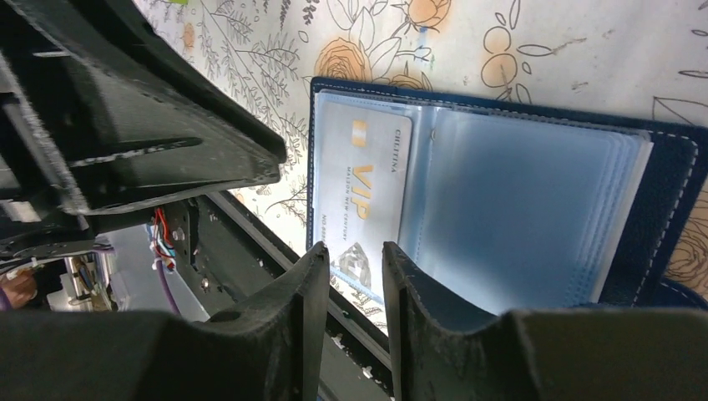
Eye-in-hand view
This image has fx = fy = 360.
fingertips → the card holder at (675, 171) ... 4.1 in.
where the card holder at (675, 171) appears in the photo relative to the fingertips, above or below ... Above.
